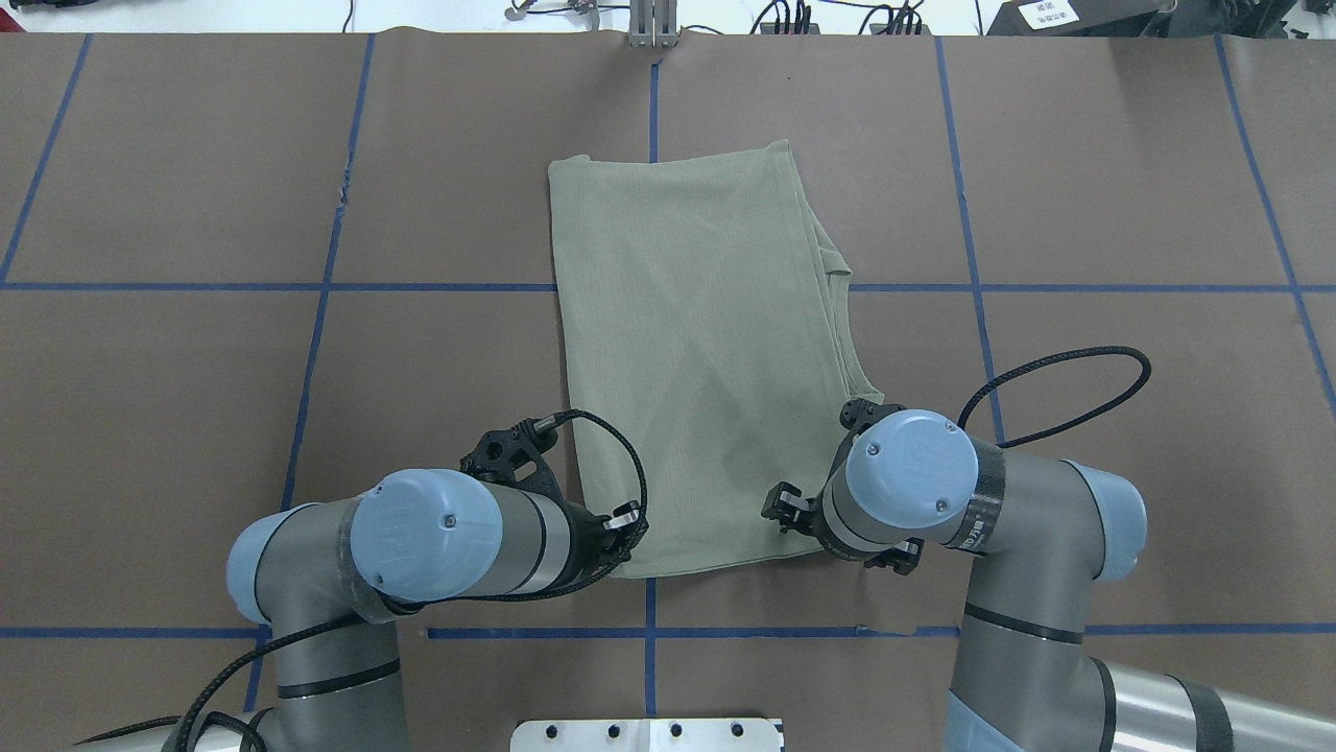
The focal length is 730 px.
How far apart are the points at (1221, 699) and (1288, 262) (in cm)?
72.1
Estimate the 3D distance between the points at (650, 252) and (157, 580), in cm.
64.7
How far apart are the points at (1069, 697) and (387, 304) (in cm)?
79.1
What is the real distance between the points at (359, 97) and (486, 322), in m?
0.385
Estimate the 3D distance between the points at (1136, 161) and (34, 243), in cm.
141.5
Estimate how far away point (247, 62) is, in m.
1.022
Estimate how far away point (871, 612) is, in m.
0.766
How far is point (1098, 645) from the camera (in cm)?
75.8
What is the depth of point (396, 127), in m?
0.977
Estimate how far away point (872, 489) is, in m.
0.483
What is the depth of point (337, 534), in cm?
45.9
